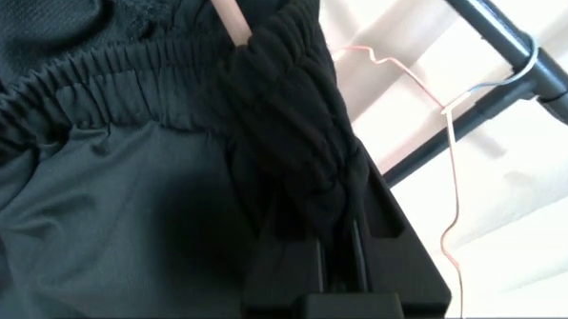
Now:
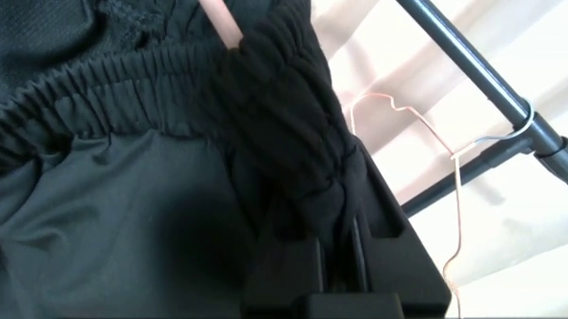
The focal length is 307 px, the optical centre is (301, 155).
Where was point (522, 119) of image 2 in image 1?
[524, 58]
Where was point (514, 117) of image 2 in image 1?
[513, 57]
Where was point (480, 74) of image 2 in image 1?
[473, 9]
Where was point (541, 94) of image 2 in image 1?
[546, 28]
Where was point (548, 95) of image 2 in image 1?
[552, 30]
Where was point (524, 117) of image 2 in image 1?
[526, 56]
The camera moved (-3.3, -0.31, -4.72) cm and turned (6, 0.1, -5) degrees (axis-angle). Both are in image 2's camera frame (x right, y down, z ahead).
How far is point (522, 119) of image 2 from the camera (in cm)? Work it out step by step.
Same point in image 1: (524, 58)
Lens distortion: small
With the camera's turn undone = (524, 58) rotated by (-6, -0.1, 5) degrees = (524, 111)
Parallax in y = 111 - 119 = -8 px, too small to triangulate
Depth by eye ≈ 38.2 cm
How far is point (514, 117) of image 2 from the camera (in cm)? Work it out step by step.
Same point in image 1: (513, 57)
Lens distortion: small
With the camera's turn undone = (513, 57) rotated by (-6, -0.1, 5) degrees = (513, 110)
Parallax in y = 110 - 117 = -7 px, too small to triangulate
Depth by eye ≈ 38.6 cm
